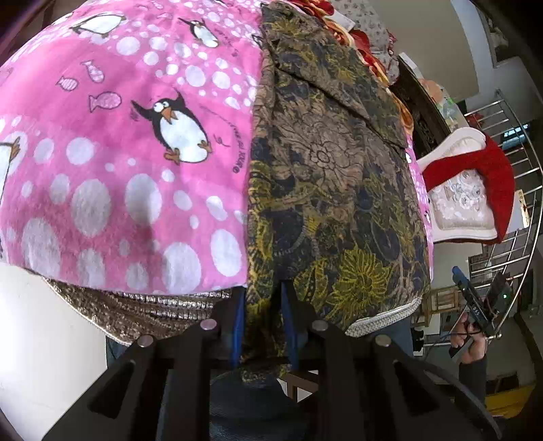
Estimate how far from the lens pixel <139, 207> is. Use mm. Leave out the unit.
78
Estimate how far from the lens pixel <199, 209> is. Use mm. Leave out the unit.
99
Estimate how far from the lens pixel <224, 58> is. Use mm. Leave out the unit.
140
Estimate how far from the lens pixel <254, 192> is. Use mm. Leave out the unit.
120
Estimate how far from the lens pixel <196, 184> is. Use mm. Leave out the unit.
101
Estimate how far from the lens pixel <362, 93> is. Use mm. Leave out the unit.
302
